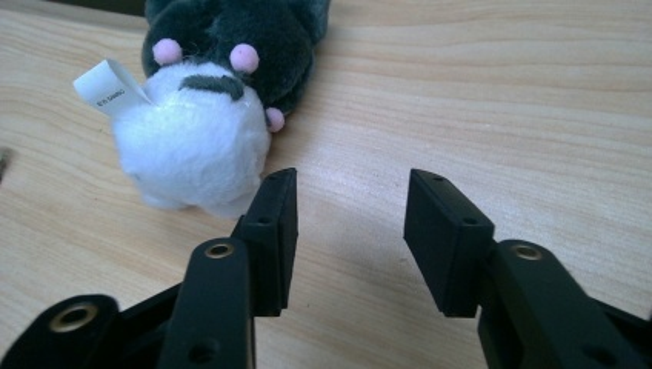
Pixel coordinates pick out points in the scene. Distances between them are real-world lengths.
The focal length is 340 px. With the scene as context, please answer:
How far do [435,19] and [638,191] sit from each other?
0.398 ft

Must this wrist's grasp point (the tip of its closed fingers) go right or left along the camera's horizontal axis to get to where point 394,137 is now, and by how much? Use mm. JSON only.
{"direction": "right", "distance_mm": 22}

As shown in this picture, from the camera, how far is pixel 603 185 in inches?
5.12

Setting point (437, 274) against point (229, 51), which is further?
point (229, 51)

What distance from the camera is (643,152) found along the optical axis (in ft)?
0.438

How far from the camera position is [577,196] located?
130 millimetres

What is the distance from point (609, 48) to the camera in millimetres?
157

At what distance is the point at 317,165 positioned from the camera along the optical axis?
0.492 ft

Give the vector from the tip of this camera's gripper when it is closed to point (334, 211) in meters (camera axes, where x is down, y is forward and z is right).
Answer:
(0.005, 0.027, -0.005)

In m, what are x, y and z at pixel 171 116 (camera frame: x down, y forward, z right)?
(-0.021, 0.105, -0.048)

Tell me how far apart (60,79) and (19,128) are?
3.6cm

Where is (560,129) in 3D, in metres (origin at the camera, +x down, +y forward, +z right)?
(-0.023, 0.142, 0.101)

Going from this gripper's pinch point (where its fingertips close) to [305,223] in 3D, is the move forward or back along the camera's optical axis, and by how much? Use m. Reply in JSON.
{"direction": "forward", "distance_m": 0.026}

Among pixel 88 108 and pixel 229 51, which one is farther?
pixel 88 108

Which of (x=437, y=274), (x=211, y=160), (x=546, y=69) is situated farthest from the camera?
(x=546, y=69)

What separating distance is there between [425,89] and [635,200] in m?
0.093

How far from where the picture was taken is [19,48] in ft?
0.703

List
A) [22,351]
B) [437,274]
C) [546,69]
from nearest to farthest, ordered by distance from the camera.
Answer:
1. [22,351]
2. [437,274]
3. [546,69]

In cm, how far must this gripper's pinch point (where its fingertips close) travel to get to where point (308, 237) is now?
3.2

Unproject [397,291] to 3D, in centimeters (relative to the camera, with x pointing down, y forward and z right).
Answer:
(3.9, 12.3, 2.7)

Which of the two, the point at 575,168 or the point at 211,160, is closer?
the point at 211,160

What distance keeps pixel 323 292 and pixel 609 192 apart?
0.117 meters

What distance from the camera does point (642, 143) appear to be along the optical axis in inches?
5.32

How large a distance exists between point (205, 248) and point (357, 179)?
8.5 cm

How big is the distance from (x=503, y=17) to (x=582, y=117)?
6.8 cm

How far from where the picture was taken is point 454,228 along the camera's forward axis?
72 millimetres

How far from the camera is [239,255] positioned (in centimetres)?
6.9
